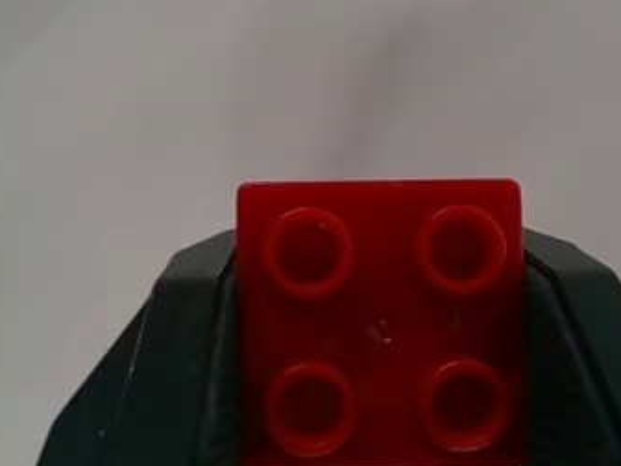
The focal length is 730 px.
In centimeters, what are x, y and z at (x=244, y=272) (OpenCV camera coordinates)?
(-0.7, 0.4, 8.2)

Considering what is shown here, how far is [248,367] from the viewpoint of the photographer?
8.2 centimetres

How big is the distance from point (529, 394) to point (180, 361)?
0.038m

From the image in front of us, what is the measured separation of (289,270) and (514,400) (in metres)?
0.029

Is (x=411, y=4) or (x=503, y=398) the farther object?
(x=411, y=4)

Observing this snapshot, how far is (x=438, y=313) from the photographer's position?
0.081 metres

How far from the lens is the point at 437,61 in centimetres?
16.6

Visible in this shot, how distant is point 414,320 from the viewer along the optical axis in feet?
0.266

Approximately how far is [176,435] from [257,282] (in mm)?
24

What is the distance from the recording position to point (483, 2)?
0.550ft

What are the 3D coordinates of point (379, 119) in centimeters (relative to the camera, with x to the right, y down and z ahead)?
(1.6, -2.6, 16.4)

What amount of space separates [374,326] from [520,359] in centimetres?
1.7

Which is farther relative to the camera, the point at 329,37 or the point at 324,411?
the point at 329,37

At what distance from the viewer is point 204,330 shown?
0.070m

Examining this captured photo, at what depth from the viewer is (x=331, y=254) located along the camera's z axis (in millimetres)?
81

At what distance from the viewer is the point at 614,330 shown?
0.223 feet

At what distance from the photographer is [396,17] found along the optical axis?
0.169 m

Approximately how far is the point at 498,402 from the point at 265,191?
0.113 feet

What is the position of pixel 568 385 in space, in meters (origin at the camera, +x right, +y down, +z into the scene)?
(0.024, 0.014, 0.068)

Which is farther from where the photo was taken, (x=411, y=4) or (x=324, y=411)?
(x=411, y=4)

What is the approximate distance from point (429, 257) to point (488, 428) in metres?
0.020
